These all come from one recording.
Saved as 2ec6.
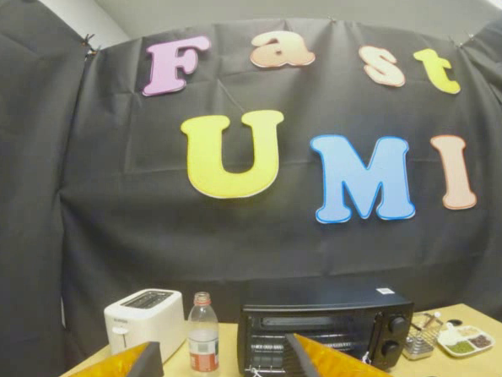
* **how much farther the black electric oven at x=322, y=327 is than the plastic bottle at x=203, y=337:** 6.1 inches
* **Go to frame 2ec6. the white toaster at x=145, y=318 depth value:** 18.8 inches
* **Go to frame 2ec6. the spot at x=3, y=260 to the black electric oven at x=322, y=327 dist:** 38.0 inches
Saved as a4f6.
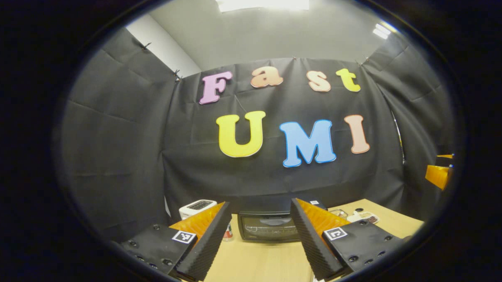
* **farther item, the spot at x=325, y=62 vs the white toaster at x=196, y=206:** The spot at x=325, y=62
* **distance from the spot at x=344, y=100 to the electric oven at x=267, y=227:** 43.8 inches
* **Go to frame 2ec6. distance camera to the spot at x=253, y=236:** 33.5 inches
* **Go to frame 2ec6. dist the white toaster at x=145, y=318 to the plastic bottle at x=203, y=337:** 5.3 inches
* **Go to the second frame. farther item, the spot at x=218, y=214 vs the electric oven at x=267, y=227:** The electric oven at x=267, y=227
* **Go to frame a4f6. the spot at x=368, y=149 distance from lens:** 27.8 inches
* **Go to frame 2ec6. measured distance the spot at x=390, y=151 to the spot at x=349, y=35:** 25.4 inches
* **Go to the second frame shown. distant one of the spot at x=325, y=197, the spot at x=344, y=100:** The spot at x=344, y=100
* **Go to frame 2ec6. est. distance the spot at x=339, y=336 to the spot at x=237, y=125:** 32.0 inches
